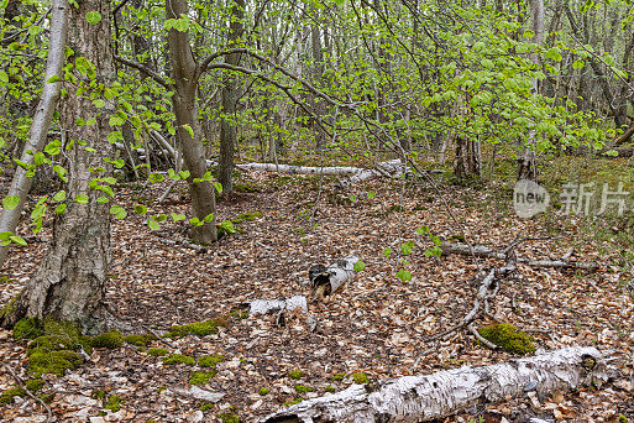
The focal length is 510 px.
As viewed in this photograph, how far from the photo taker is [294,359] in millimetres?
5281

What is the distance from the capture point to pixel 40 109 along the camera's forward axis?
98.8 inches

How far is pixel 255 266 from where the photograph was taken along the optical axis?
8.07 m

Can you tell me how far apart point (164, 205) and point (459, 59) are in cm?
792

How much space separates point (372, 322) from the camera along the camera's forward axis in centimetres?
618

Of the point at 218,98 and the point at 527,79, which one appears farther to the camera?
the point at 218,98

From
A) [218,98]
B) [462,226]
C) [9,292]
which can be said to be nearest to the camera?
[9,292]

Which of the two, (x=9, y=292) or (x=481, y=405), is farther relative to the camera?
(x=9, y=292)

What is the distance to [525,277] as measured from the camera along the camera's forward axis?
284 inches

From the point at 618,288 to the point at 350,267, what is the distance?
346 centimetres

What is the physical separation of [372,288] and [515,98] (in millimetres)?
3329

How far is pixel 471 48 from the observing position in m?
4.72

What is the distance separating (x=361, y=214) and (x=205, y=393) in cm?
654

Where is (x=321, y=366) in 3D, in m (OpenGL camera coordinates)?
(0.04, -1.55, -5.12)

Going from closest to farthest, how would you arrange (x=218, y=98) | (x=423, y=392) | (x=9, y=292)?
(x=423, y=392)
(x=9, y=292)
(x=218, y=98)

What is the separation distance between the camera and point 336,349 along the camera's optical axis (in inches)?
217

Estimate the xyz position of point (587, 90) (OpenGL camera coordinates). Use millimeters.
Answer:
(12977, 5820, -24933)

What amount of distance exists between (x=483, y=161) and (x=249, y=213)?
906 centimetres

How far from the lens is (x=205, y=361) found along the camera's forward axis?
5.06m

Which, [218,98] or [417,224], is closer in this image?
[417,224]

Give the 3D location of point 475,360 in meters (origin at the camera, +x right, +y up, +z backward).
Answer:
(1.56, -1.47, -5.17)

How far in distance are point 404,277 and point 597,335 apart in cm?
338

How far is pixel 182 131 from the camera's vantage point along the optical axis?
874 centimetres
